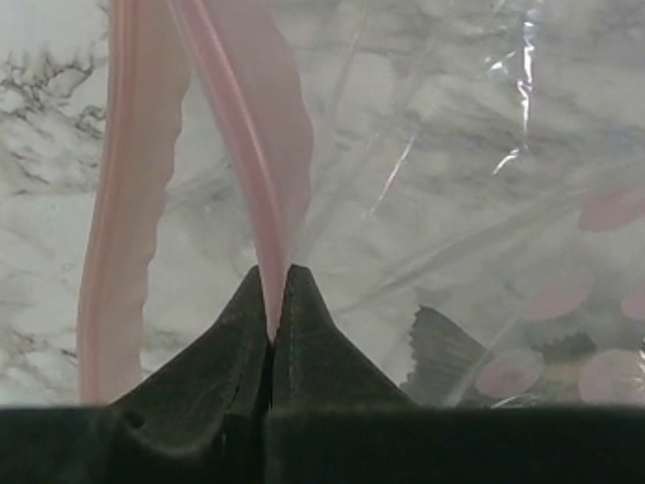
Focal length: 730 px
distance camera the spot at pixel (534, 234)
Reply in plain English.

I'd say 13.1 inches.

How far does the camera sit from the spot at pixel (538, 86)? Reply in plain English.

It's 12.7 inches away.

Depth to the spot at pixel (177, 290), please. Reply in plain English.

About 15.3 inches from the camera.

Quick one: how much further out is the spot at pixel (621, 190) than the spot at pixel (217, 403)? Reply in plain English.

The gap is 9.4 inches.

please estimate depth for the spot at pixel (197, 286)
Reply in plain English.

Close to 15.2 inches.

How far is the spot at pixel (386, 26) from me, looking through this camera? Reply in plain English.

It's 13.3 inches away.

